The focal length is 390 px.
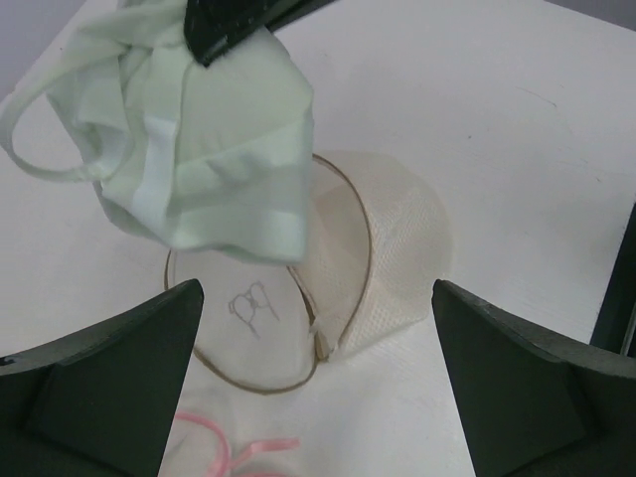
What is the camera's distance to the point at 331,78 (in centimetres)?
45.7

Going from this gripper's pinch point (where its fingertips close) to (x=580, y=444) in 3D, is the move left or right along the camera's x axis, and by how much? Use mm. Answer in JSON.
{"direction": "right", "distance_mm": 46}

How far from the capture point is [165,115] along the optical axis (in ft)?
0.443

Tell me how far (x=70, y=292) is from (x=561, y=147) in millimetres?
545

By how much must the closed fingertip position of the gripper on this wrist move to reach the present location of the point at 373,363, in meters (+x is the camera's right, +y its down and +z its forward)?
(0.050, 0.095, 0.219)

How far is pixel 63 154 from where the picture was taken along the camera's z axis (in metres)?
0.438

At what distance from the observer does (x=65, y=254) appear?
1.329ft

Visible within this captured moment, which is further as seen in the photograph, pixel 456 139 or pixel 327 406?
pixel 456 139

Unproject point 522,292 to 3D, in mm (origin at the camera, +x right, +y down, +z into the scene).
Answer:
(198, 47, 383)

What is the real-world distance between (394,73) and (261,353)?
1.140 ft

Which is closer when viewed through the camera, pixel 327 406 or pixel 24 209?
pixel 327 406

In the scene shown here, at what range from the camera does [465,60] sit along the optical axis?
45.8 cm

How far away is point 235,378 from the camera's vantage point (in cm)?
36.8

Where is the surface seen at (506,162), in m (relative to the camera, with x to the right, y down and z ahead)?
(0.201, -0.089, 0.422)

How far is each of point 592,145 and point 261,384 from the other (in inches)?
17.03

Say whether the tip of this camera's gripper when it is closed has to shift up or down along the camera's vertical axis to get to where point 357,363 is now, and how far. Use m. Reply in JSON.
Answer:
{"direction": "down", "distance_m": 0.095}

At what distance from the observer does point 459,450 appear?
346 millimetres

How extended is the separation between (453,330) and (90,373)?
103 millimetres

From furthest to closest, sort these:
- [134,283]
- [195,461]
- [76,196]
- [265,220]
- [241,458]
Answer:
[76,196] → [134,283] → [241,458] → [195,461] → [265,220]

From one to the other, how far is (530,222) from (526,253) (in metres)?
0.035

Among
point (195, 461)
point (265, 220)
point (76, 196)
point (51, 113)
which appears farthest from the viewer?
point (51, 113)

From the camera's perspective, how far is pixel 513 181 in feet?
1.363

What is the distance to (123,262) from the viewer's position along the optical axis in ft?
1.317

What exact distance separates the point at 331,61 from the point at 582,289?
0.371 m

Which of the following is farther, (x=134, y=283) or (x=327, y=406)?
(x=134, y=283)

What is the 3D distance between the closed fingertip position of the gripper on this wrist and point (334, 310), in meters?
0.234

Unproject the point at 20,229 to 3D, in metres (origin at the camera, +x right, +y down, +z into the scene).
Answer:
(-0.324, -0.017, 0.414)
